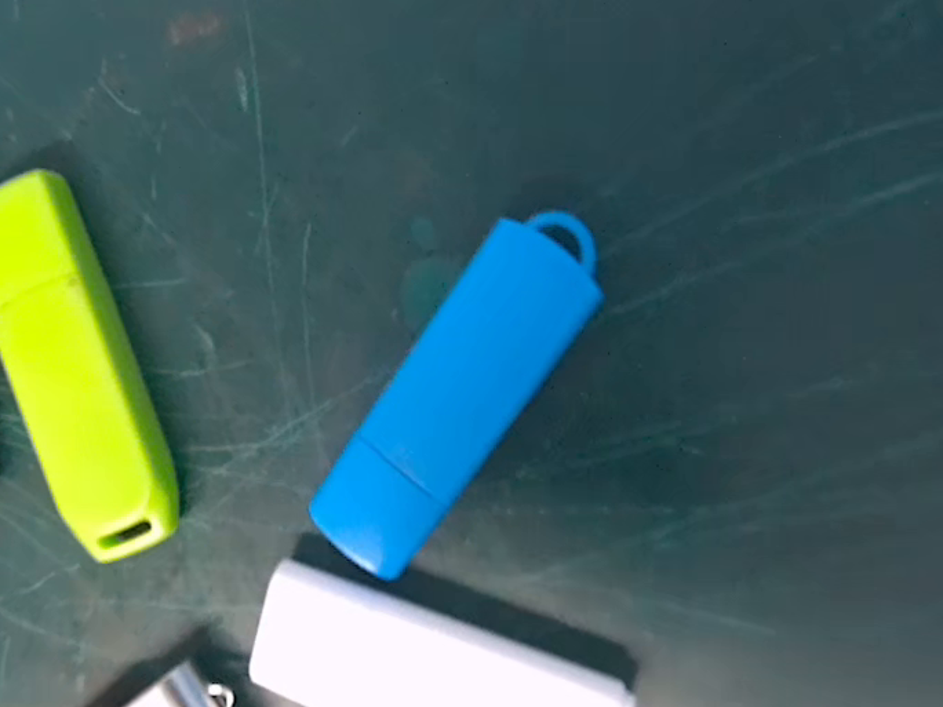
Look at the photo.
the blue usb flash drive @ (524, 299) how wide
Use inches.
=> around 0.7 in
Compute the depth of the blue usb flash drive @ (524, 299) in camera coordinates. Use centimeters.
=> around 13.0 cm
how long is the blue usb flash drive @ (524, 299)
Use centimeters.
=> around 5.7 cm
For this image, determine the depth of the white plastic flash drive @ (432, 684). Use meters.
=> around 0.142 m
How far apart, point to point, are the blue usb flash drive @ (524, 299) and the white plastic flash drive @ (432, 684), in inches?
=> around 2.2 in
